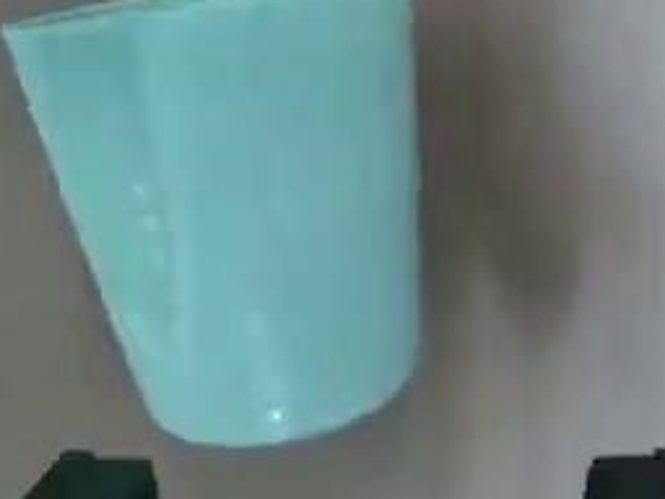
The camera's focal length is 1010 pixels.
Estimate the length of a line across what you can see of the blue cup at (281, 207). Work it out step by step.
Real size ≈ 6.1 cm
Edges: (82, 239), (413, 187)
Size in pixels = √((413 - 82)² + (239 - 187)²) = 335 px
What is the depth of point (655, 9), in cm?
22.3
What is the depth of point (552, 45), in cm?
22.6
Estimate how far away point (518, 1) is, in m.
0.225
